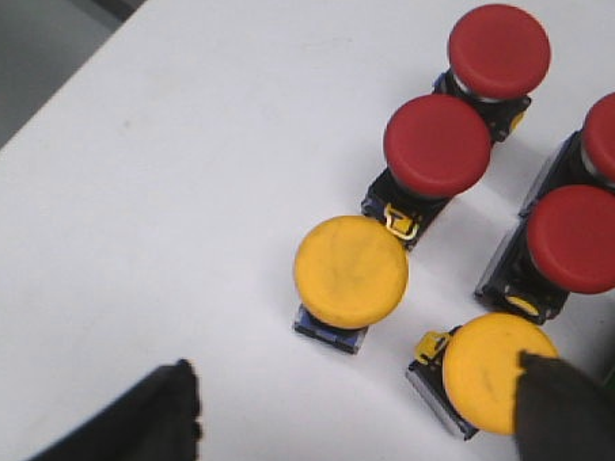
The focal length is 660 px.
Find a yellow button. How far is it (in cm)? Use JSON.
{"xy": [349, 263], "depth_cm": 21.9}
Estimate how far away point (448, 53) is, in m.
0.25
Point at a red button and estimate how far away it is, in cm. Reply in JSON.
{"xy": [497, 44], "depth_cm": 24.5}
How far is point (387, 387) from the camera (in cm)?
28.4
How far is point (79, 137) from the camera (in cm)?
30.1
